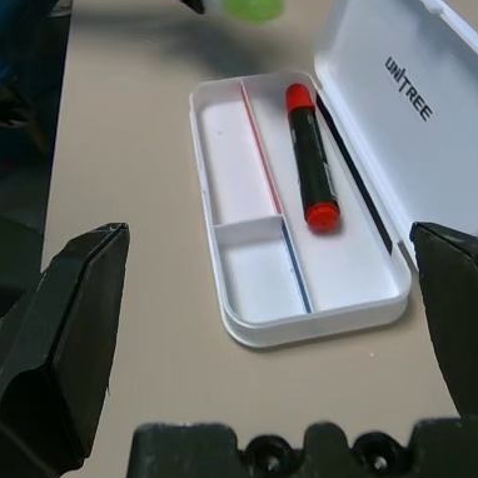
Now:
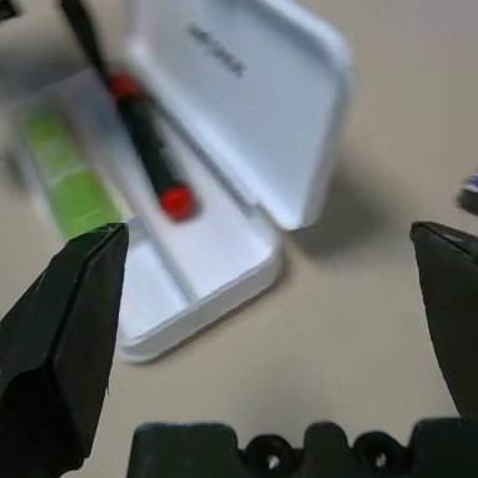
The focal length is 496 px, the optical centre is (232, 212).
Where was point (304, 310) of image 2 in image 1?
[416, 358]
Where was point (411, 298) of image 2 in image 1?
out of view
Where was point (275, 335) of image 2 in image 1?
[381, 371]
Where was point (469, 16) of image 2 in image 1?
out of view
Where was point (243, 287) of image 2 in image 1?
[364, 314]
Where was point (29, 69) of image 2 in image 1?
[221, 59]
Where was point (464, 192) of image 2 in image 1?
out of view
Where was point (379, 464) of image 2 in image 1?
on the gripper
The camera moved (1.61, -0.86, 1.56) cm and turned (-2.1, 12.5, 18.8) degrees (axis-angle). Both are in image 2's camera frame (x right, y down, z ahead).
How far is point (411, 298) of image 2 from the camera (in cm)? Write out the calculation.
Same point in image 1: out of view, so can't triangulate
Estimated depth ~ 21.1 cm
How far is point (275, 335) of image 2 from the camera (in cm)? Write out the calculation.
Same point in image 1: (381, 371)
Lens distortion: small
With the camera's turn undone = (381, 371) rotated by (2.1, -12.5, -18.8) degrees = (307, 308)
Shift in x = 307 - 275 = 32 px
Pixels from centre = 307 - 232 = 75 px
Depth = (focal length * move right - pixels from centre * move ahead) / shift = (496 * 1.61 - 75 * 1.56) / 32 = (798.56 - 117) / 32 = 681.56 / 32 = 21.3 cm
